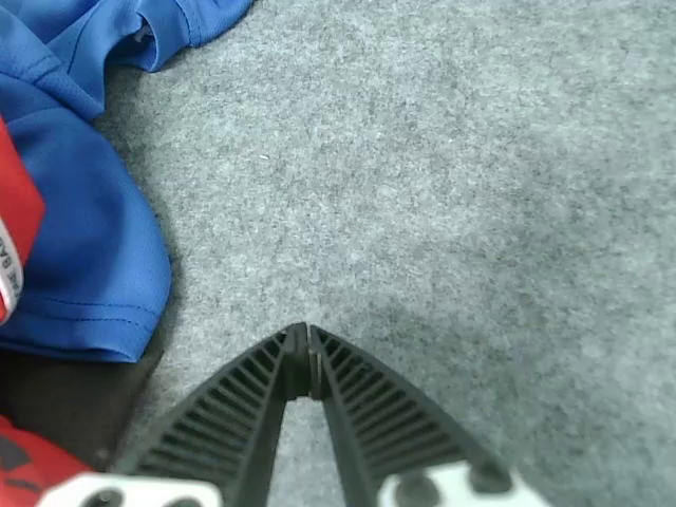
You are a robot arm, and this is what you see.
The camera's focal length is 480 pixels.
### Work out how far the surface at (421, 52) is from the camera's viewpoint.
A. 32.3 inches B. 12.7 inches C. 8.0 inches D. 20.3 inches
C. 8.0 inches

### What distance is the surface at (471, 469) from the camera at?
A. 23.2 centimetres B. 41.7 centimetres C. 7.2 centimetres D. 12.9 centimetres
C. 7.2 centimetres

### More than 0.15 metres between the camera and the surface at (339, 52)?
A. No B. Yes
B. Yes

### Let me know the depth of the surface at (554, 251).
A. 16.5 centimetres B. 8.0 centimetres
A. 16.5 centimetres

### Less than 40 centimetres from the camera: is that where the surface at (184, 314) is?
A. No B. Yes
B. Yes

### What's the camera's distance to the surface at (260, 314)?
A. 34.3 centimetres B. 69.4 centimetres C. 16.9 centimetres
C. 16.9 centimetres

